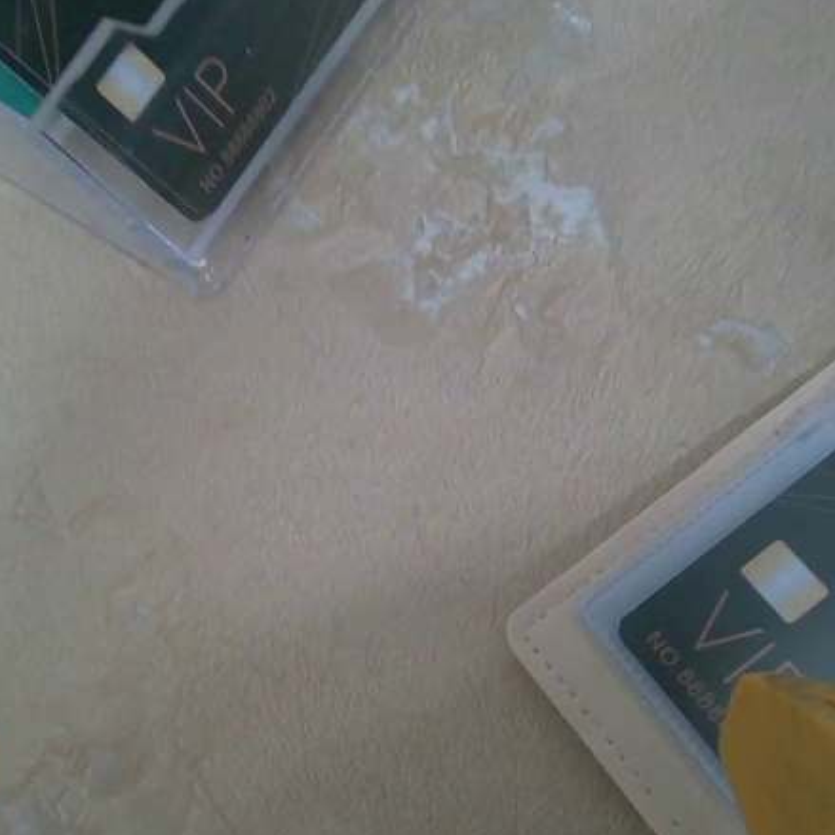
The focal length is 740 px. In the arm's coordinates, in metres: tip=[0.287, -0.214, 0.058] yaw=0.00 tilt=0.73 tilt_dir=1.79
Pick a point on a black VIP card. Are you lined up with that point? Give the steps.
Black VIP card: pixel (834, 586)
Going straight down, the gripper lands at: (392, 691)
Gap right in the image ≈ 0.073 m
Gap up in the image ≈ 0.018 m
Image right, in the arm's axes = (cos(yaw), sin(yaw)) = (cos(0.00), sin(0.00)) = (1.000, 0.000)
Image up, in the arm's axes = (-sin(yaw), cos(yaw)) = (0.000, 1.000)
Move = gap right × image right + gap up × image up = 0.073 × (1.000, 0.000) + 0.018 × (0.000, 1.000) = (0.073, 0.018) m
New position = tip + move = (0.287, -0.214) + (0.073, 0.018) = (0.360, -0.196) m
Length of the move = √(0.073² + 0.018²) = 0.075 m
Lined up (within 0.02 m)? 0.075 ≥ 0.02, so no
